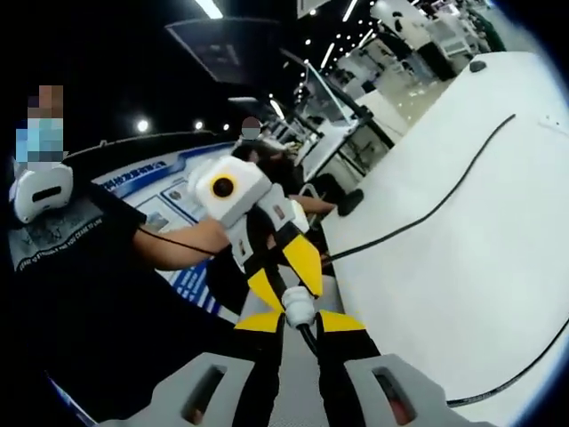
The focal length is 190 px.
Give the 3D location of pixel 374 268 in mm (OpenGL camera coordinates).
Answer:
(154, -89, -322)

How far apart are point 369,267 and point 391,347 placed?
170 mm

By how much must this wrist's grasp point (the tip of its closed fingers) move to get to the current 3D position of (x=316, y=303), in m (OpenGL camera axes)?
(0.045, -0.105, -0.224)

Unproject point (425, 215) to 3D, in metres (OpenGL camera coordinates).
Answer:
(0.245, 0.009, -0.286)

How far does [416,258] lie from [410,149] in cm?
35.5

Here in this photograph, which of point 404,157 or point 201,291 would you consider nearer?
point 404,157

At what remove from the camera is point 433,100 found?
5.783 feet

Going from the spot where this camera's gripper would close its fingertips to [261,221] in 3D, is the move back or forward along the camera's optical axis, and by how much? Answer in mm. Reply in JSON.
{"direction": "forward", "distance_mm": 70}

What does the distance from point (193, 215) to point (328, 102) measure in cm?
182.8

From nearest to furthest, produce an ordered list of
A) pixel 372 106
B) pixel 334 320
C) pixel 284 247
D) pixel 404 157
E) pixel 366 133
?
pixel 334 320 → pixel 284 247 → pixel 404 157 → pixel 372 106 → pixel 366 133

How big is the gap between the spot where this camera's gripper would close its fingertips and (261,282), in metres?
0.045

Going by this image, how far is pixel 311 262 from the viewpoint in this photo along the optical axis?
152 millimetres

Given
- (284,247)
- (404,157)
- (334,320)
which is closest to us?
(334,320)

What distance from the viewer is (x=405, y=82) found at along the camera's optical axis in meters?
2.821

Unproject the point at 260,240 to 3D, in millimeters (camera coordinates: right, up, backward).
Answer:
(-34, -21, -192)

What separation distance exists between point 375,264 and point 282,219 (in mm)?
238

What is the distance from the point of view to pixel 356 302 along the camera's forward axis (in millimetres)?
303

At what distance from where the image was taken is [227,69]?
60.9 centimetres

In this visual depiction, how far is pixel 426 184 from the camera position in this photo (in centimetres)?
32.2

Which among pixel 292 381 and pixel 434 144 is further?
pixel 434 144

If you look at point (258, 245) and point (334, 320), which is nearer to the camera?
point (334, 320)

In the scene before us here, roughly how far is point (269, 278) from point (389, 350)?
20.1 centimetres

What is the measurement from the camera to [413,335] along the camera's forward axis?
17.4 centimetres

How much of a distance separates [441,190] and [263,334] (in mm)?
377

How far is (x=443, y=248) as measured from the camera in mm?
217

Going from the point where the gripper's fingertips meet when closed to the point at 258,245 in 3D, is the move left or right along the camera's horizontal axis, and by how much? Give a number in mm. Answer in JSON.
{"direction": "left", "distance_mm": 38}

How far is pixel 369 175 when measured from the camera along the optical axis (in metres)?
0.565
